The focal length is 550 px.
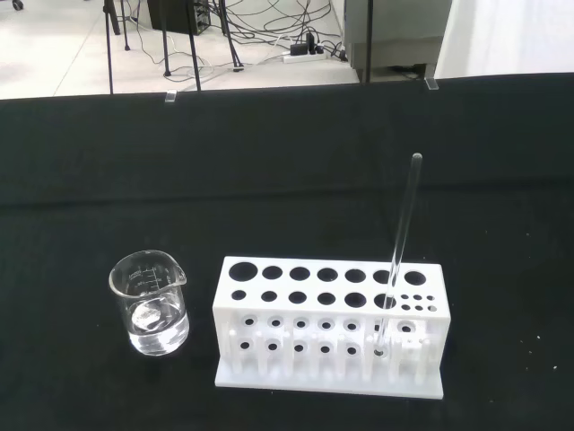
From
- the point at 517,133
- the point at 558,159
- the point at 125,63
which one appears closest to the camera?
the point at 558,159

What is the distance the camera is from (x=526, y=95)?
101.7 centimetres

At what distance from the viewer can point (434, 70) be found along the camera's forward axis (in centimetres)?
271.6

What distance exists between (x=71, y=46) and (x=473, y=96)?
2672 millimetres

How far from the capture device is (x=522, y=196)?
79.2 cm

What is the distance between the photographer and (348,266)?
0.572 m

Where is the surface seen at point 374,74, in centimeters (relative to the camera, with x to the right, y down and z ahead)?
(42.6, -71.1, 276.2)

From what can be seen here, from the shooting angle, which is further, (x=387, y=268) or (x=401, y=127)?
(x=401, y=127)

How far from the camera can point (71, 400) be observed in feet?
1.832

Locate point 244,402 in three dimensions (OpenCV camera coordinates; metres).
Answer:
(-0.045, 0.187, 0.552)

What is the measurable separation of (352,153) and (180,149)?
0.928ft

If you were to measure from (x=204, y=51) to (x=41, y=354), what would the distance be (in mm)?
2653

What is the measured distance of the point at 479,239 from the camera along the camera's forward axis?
2.378 feet

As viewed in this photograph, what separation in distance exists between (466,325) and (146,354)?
35.5cm

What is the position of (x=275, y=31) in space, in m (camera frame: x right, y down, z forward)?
(-0.080, -1.075, 3.204)

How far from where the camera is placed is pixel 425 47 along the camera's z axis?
2573mm

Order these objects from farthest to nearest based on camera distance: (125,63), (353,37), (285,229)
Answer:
(125,63) > (353,37) > (285,229)

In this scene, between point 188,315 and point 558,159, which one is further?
point 558,159

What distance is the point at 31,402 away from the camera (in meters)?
0.558

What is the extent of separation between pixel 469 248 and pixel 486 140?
0.882ft

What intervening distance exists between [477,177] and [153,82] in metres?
2.189

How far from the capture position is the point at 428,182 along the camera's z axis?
0.820 metres

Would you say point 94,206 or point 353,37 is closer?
point 94,206
